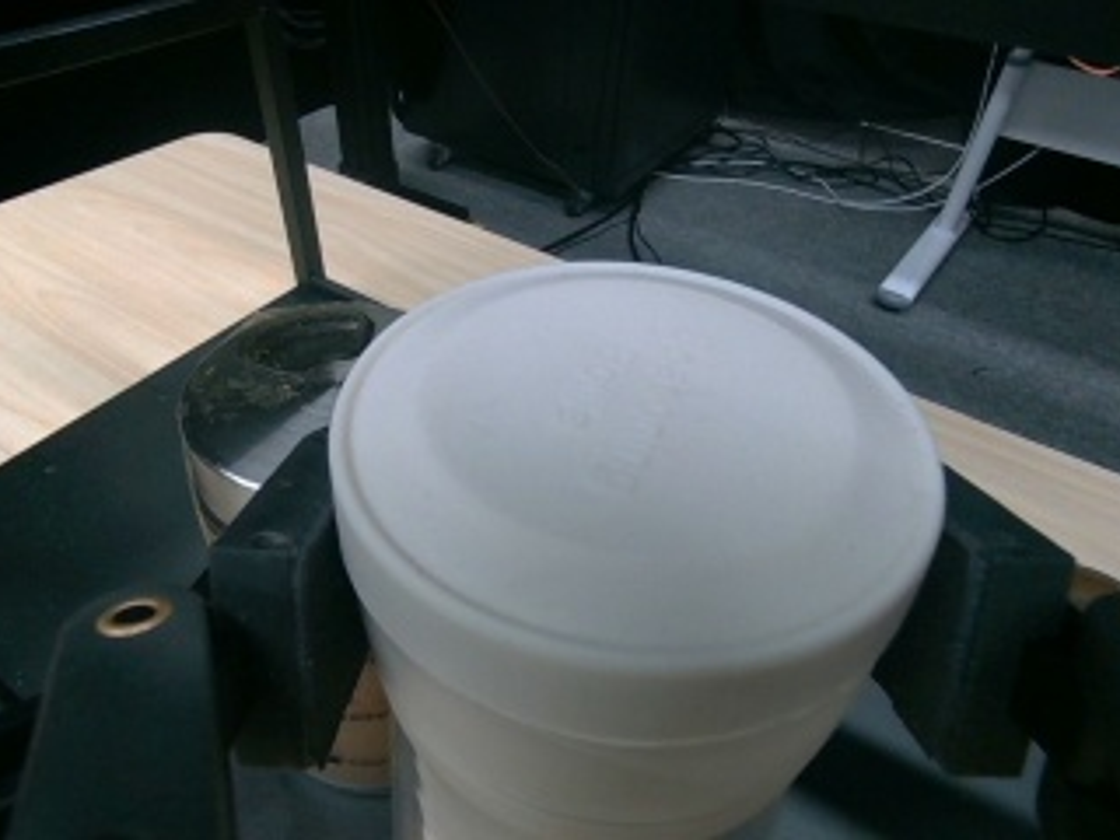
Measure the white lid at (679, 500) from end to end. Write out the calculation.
Actual size ≈ 5.3 cm
Opposite edges: (337, 500), (939, 500)
Size in pixels = 939 − 337 = 602 px
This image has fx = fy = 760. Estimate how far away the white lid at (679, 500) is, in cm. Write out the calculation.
Distance from the camera = focal length × actual size ÷ size in pixels = 760 × 5.3 ÷ 602 = 6.7 cm
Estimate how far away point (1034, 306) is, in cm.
176.4
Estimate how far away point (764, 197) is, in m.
2.089
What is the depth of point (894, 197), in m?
2.052
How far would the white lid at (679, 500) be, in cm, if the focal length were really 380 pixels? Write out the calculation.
Distance from the camera = focal length × actual size ÷ size in pixels = 380 × 5.3 ÷ 602 = 3.3 cm
